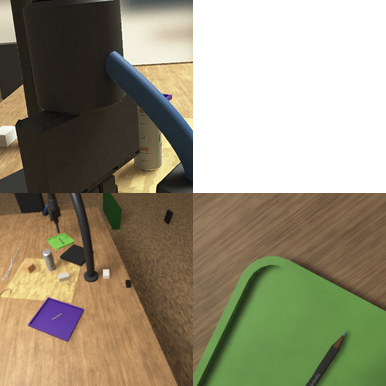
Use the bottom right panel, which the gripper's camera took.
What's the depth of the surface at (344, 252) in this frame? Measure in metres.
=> Somewhere near 0.179 metres.
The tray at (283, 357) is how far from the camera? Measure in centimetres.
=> I'd say 18.7 centimetres.
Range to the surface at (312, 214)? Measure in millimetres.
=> Close to 181 millimetres.
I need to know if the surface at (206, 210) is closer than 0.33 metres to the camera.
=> Yes.
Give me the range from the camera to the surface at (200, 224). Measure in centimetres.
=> Maybe 19.4 centimetres.
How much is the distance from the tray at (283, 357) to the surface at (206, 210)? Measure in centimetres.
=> That's roughly 13.3 centimetres.
